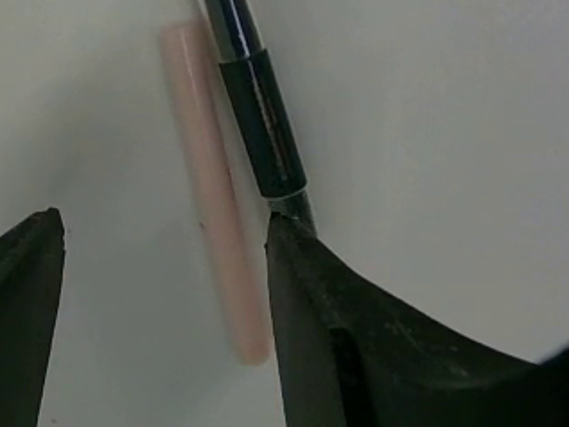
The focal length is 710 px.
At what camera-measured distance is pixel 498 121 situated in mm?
237

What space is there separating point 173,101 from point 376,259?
92mm

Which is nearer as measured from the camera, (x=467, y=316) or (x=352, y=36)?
(x=352, y=36)

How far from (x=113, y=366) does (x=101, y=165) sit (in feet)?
0.29

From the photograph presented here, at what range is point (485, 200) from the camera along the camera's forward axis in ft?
0.82

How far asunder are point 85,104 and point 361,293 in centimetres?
16.9

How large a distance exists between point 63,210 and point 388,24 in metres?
0.14

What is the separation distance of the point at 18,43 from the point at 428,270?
0.17 m

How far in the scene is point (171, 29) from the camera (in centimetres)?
22.9

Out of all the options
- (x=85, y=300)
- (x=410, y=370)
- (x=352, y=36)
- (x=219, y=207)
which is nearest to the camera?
(x=410, y=370)

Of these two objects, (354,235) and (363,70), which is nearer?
(363,70)

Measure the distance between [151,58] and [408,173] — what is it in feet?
0.32

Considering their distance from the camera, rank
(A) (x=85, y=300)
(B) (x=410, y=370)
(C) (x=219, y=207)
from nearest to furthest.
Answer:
(B) (x=410, y=370)
(C) (x=219, y=207)
(A) (x=85, y=300)

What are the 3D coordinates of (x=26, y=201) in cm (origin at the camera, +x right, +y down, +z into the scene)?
(-9.9, -0.4, 26.1)

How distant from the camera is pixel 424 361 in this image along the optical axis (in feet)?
0.25

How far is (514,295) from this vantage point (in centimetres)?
26.4

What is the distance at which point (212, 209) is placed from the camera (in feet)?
0.84

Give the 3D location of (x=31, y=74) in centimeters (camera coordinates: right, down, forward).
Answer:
(-9.0, -4.9, 23.9)

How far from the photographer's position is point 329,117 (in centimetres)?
23.9

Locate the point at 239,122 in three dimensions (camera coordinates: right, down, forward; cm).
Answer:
(-1.5, -3.0, 23.1)

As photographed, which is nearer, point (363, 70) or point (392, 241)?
point (363, 70)

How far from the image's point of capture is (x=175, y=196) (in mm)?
256

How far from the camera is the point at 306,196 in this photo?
0.24 m
